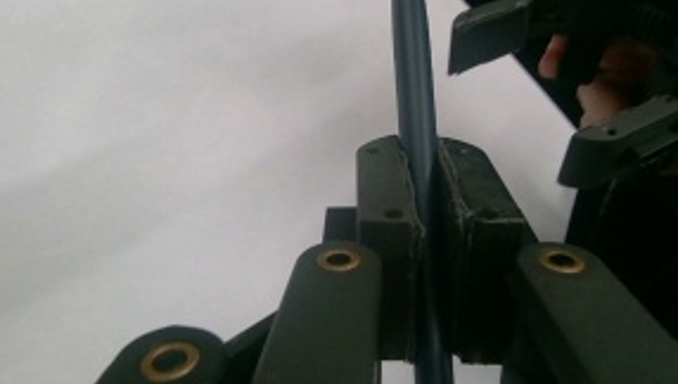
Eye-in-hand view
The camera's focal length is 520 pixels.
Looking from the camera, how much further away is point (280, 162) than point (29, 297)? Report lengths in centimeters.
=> 8.7
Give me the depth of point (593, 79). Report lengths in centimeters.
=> 24.5
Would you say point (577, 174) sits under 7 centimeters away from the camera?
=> Nope.
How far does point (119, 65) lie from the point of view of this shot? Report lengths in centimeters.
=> 20.4
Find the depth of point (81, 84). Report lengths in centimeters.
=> 18.8
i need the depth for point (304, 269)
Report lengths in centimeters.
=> 7.1
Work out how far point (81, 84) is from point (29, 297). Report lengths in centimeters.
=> 8.1
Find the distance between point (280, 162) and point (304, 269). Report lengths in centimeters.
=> 16.2
